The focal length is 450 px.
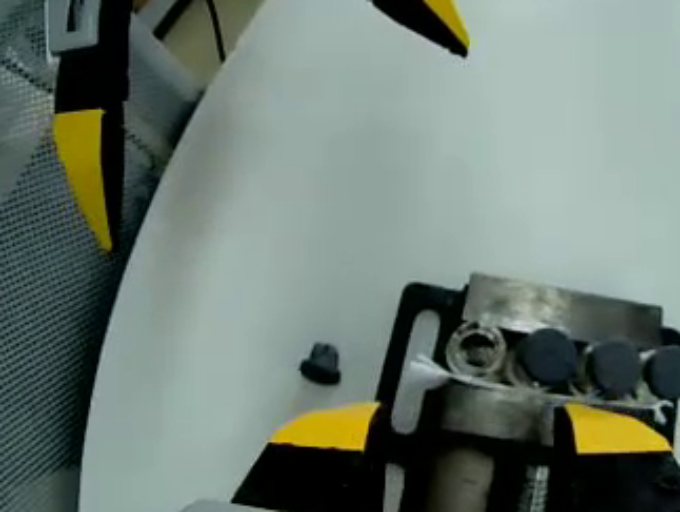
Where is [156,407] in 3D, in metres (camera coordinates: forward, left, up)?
(0.217, 0.101, -0.081)

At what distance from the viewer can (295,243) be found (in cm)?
23.4

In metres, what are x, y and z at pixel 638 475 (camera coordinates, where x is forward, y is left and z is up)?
(0.063, -0.051, -0.044)

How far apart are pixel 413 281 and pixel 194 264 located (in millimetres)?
120

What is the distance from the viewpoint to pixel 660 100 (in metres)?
0.222

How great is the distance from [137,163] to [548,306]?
277 millimetres

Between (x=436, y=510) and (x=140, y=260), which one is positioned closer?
(x=436, y=510)

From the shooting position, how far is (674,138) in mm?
210

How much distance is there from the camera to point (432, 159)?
0.776 ft

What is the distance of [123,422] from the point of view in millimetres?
217

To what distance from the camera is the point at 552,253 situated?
0.204 m

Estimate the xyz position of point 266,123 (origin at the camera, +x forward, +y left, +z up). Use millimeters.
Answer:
(268, 48, 80)

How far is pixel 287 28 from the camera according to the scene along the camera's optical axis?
30.1 centimetres

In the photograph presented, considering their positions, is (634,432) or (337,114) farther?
(337,114)

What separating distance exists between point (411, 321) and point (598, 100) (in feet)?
0.590

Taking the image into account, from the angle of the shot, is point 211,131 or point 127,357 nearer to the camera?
point 127,357

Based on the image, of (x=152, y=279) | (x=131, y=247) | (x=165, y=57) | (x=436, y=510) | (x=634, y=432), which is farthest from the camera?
(x=131, y=247)

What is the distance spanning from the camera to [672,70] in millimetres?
228

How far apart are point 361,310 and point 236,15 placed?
160.0 centimetres

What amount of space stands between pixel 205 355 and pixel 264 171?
0.351 ft

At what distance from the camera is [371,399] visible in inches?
7.81

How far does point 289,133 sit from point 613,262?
0.197 m

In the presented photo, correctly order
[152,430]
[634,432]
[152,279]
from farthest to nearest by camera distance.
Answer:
[152,279] → [152,430] → [634,432]
